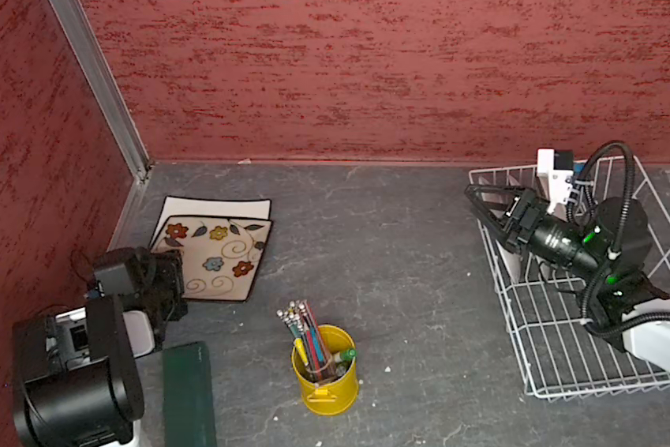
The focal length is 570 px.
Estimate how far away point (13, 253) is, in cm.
85.8
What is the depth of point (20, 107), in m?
0.873
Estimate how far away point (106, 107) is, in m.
1.135
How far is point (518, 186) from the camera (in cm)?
71.2
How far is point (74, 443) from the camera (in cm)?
50.6
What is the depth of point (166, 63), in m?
1.087
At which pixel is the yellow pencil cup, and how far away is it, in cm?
(333, 396), 82.7 cm
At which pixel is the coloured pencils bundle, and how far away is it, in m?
(319, 361), 0.842 m
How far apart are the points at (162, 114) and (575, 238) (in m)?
0.879
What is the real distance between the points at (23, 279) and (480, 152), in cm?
89.4
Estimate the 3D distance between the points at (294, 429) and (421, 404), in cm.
20.1
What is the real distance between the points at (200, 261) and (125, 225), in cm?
27.2
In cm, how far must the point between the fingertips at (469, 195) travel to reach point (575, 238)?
15.0
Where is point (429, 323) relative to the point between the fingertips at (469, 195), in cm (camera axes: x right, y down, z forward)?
-4.0, 21.5, 21.8
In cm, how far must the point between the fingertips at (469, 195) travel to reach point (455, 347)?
31.4
